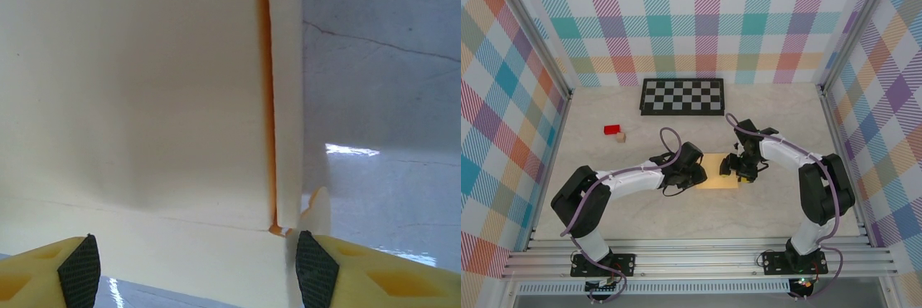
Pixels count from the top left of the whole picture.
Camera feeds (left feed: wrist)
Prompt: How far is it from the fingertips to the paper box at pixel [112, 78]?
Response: Roughly 2.2 inches.

